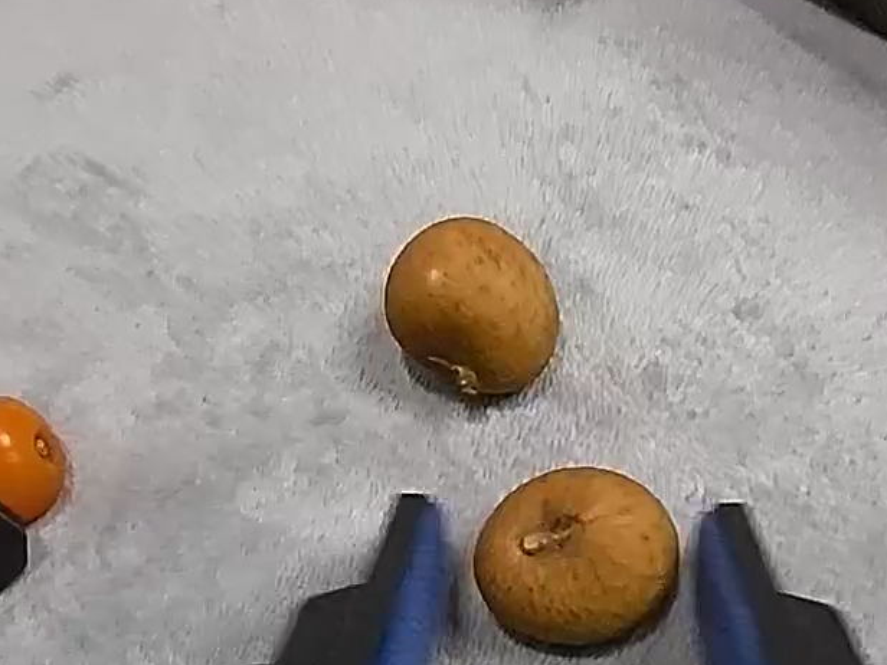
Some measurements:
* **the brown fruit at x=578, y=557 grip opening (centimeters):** 2.8
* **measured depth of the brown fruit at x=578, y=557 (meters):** 0.111
